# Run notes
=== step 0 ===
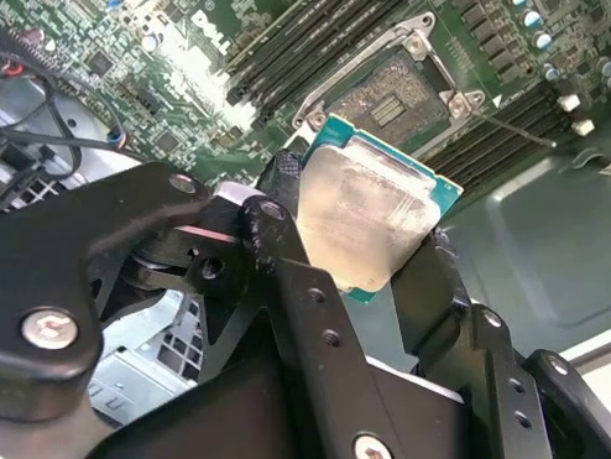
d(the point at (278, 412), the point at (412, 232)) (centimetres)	8.4
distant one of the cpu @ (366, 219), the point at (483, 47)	point at (483, 47)
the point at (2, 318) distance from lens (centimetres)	6.1
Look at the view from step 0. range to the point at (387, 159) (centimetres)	13.7
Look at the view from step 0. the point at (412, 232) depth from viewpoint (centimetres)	14.1
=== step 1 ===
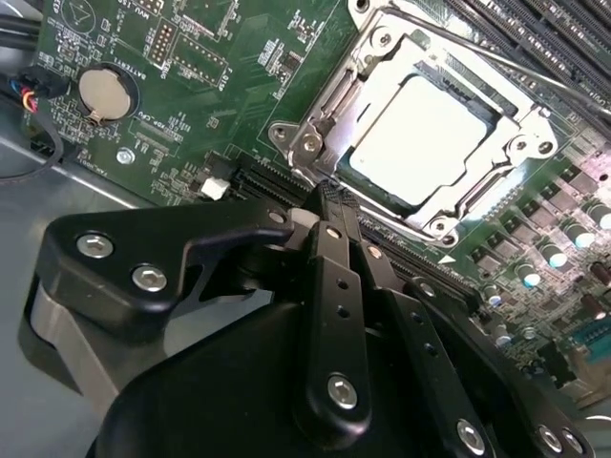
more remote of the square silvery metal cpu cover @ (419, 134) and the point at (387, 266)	square silvery metal cpu cover @ (419, 134)
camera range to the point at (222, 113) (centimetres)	15.4
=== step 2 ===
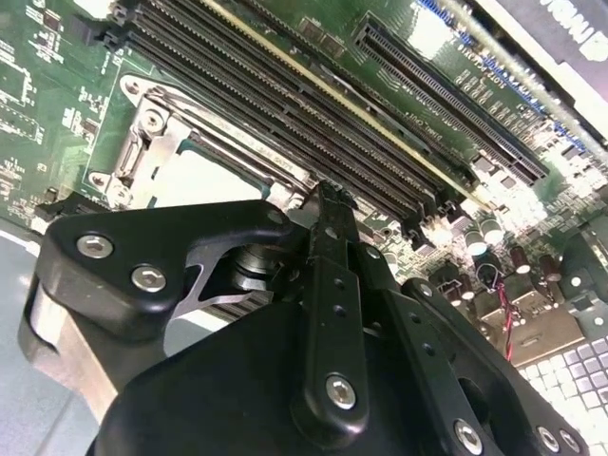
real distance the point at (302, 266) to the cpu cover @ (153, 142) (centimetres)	9.0
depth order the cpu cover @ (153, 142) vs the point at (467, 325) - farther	cpu cover @ (153, 142)
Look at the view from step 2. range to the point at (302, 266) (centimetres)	10.5
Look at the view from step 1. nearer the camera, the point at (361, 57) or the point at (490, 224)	point at (361, 57)
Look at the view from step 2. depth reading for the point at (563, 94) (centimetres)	6.5
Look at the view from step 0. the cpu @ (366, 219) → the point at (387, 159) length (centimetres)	1.8
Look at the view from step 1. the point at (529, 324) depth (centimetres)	20.9
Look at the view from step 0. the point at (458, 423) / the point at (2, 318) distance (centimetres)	7.1
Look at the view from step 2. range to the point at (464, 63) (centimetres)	12.7
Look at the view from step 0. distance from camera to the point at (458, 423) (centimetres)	8.2
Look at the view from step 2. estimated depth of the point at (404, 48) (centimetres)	11.9
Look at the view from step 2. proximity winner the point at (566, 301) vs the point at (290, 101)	point at (290, 101)
